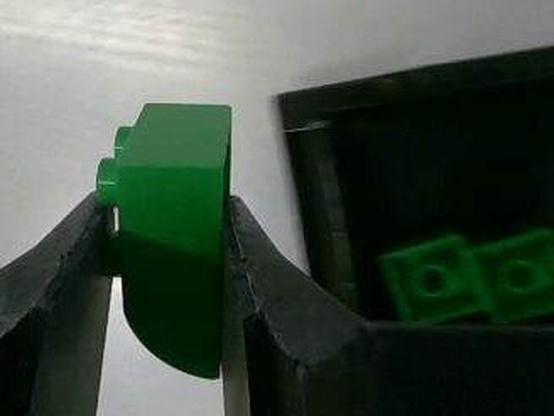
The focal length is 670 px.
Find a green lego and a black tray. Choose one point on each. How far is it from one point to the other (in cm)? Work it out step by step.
Green lego: pixel (179, 183), depth ≈ 12.5 cm
Black tray: pixel (446, 90), depth ≈ 26.4 cm
Gap across the image ≈ 10.8 cm
Depth gap = 26.4 - 12.5 = 13.9 cm
Total distance = √(gap across the image² + depth gap²) = √(10.8² + 13.9²) = 17.6 cm
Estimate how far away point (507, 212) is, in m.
0.28
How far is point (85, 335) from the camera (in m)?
0.11
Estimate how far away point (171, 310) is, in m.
0.14
